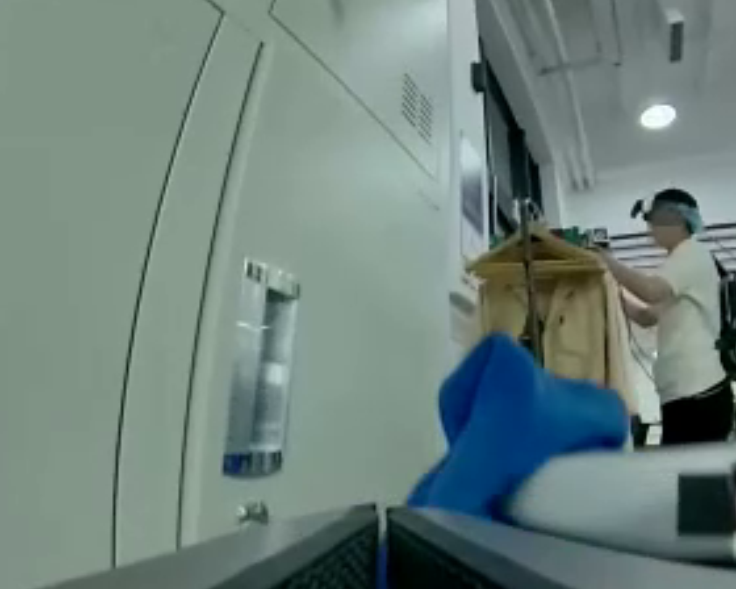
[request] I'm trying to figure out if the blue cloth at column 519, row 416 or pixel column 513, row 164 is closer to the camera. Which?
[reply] The blue cloth at column 519, row 416 sits closer.
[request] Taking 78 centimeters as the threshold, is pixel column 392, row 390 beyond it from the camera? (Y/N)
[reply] N.
